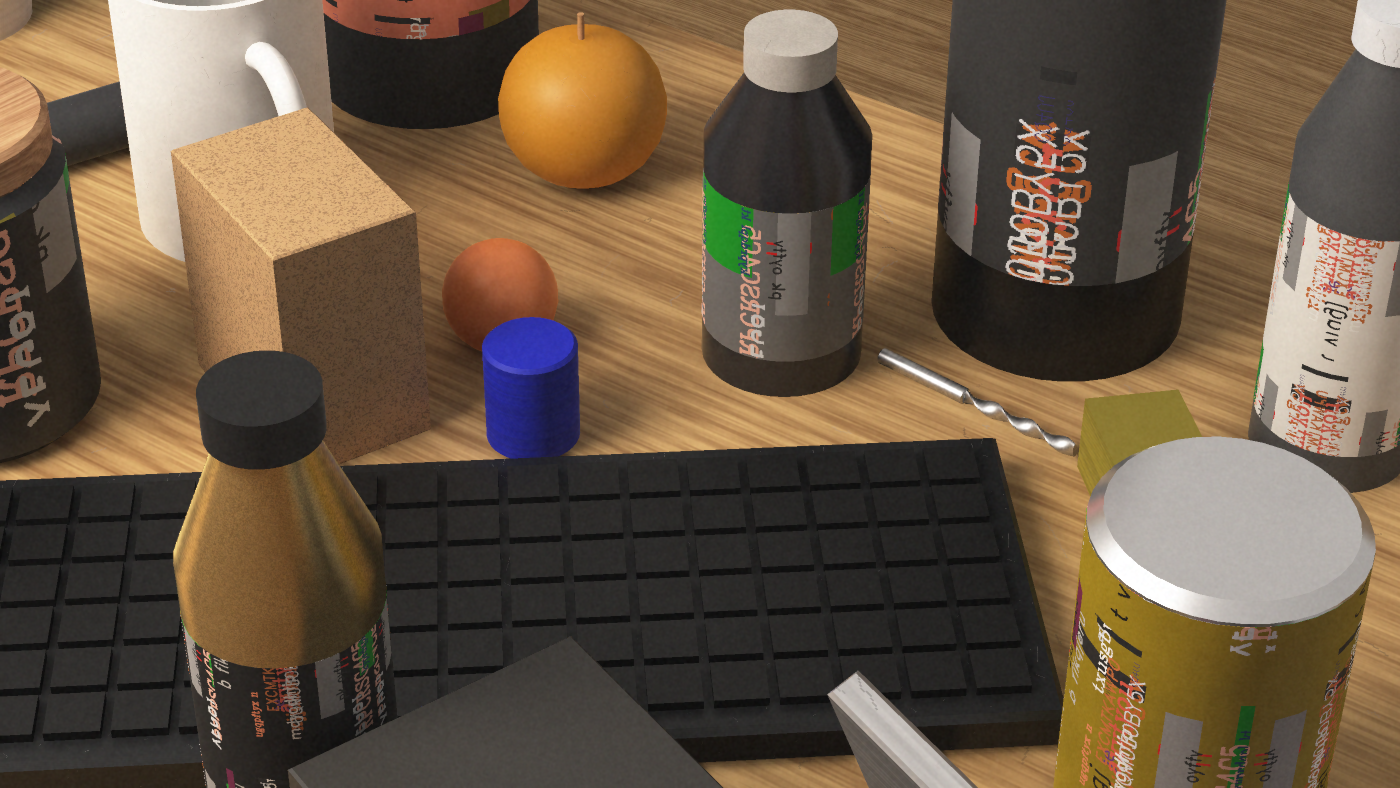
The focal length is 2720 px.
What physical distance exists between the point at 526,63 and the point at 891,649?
30.2 centimetres

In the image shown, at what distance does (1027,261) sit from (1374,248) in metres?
0.124

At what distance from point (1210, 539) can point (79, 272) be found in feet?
1.272

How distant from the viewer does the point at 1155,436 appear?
0.858m

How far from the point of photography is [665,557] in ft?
2.715

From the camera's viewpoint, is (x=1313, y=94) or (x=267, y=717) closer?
(x=267, y=717)

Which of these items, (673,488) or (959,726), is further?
(673,488)

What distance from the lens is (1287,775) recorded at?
0.711m

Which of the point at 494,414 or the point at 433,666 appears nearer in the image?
the point at 433,666

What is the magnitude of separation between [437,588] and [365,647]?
0.136m

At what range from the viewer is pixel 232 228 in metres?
0.851

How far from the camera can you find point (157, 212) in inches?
38.38

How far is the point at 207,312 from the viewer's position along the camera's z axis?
35.52 inches

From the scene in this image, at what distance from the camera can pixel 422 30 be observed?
1.027 metres

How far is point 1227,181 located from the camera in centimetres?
254.8

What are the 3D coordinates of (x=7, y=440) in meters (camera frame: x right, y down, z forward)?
(-0.224, 0.015, 0.877)

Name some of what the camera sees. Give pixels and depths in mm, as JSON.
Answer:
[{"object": "bottle", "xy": [278, 580], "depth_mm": 656}]

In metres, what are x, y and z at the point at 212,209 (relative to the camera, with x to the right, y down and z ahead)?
(-0.155, -0.059, 0.862)
